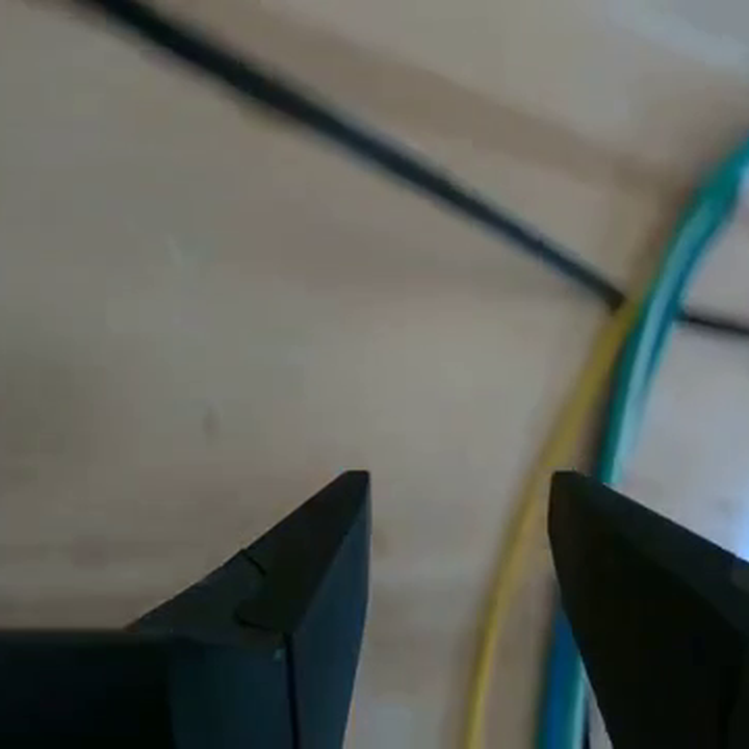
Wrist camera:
(1) Work out how much the end effector should move sideways and vertically to point at the black ziptie at column 400, row 167. (Unit: centimetres) Just the number. Positive means left and down.
Solution: [+0.6, -4.9]
(2) At what distance from the camera does the black ziptie at column 400, row 167 appear (centimetres)? Just the number.
Solution: 13.9
